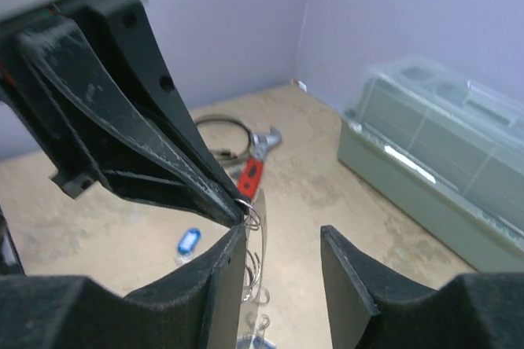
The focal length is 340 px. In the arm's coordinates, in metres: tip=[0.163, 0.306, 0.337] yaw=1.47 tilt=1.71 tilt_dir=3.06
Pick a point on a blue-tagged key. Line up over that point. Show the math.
Blue-tagged key: pixel (187, 243)
Going straight down, the gripper lands: below the image
Offset right in the image ≈ -0.102 m
Offset up in the image ≈ 0.224 m
Image right, in the arm's axes = (cos(yaw), sin(yaw)) = (cos(1.47), sin(1.47)) = (0.101, 0.995)
Image up, in the arm's axes = (-sin(yaw), cos(yaw)) = (-0.995, 0.101)
Move = offset right × image right + offset up × image up = -0.102 × (0.101, 0.995) + 0.224 × (-0.995, 0.101) = (-0.233, -0.079) m
Target = tip + move = (0.163, 0.306) + (-0.233, -0.079) = (-0.070, 0.227) m
Distance to move = √((-0.233)² + (-0.079)²) = 0.246 m
Lined up before moving (within 0.02 m)? 0.246 ≥ 0.02, so no
